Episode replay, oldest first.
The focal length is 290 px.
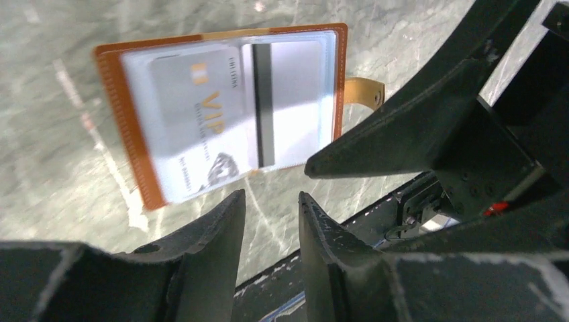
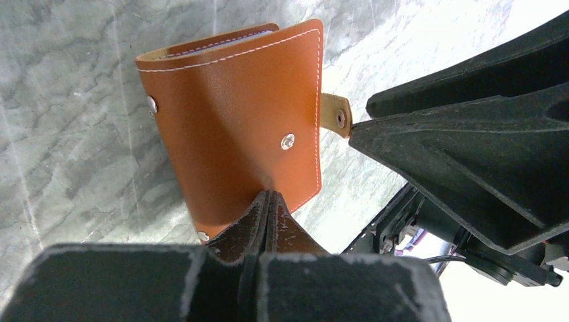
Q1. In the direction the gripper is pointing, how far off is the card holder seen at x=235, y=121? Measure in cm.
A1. The card holder seen at x=235, y=121 is 0.6 cm ahead.

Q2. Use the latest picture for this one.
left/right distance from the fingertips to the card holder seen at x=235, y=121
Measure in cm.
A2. 1.3 cm to the left or so.

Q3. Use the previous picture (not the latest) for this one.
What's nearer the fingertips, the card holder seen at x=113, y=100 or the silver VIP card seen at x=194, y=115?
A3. The silver VIP card.

